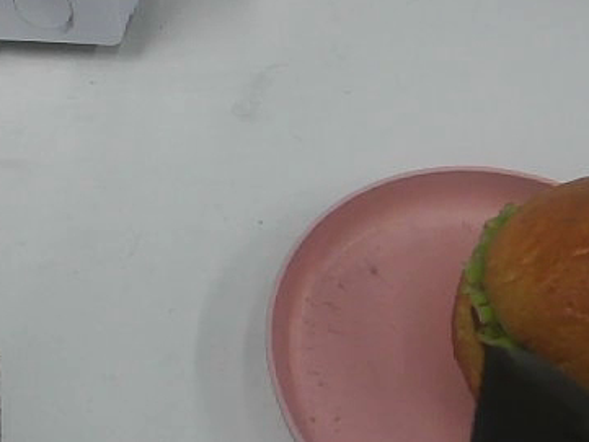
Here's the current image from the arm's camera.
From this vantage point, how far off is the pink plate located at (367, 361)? Roughly 15.6 in from the viewpoint.
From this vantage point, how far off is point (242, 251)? Roughly 17.3 in from the viewpoint.
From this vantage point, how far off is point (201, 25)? Roughly 22.1 in from the viewpoint.
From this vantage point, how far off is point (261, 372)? Roughly 15.6 in from the viewpoint.
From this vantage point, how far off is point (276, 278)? Roughly 15.8 in from the viewpoint.
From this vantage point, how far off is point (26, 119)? Roughly 19.5 in from the viewpoint.
